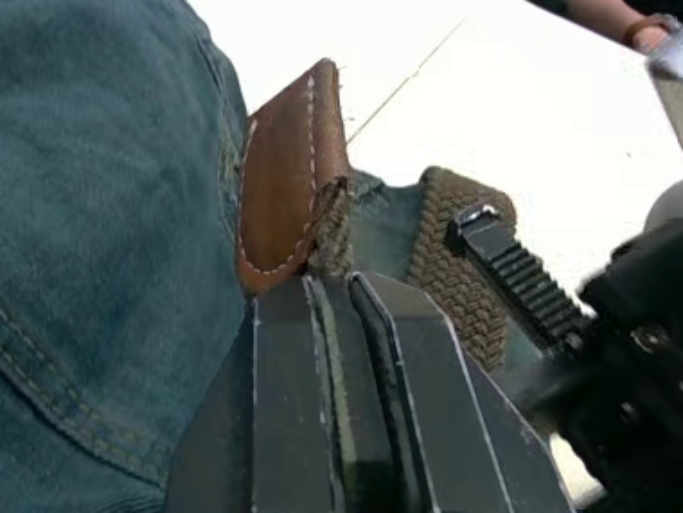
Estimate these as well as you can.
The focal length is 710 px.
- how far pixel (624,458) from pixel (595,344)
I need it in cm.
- In the real scene, pixel (624,458) and pixel (595,344) are separated by 2.1 cm, point to point.
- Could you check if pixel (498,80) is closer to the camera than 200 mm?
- Nope.
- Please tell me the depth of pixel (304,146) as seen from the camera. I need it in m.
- Pixel (304,146) appears at a camera distance of 0.111 m.
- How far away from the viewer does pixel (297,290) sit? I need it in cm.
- Relative to the camera, pixel (297,290) sits at a depth of 8.0 cm.
